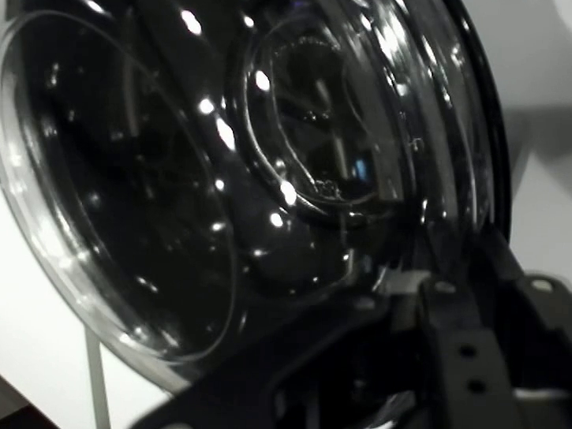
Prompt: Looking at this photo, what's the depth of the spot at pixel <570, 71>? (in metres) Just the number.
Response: 0.225

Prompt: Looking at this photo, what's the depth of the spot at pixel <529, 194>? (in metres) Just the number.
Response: 0.257

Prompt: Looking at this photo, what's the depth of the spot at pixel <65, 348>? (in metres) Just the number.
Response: 0.649

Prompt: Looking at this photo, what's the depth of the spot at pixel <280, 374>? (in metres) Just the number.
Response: 0.099

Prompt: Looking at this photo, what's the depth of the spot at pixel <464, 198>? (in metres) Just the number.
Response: 0.181

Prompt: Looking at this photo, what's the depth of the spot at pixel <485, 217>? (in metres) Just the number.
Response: 0.180

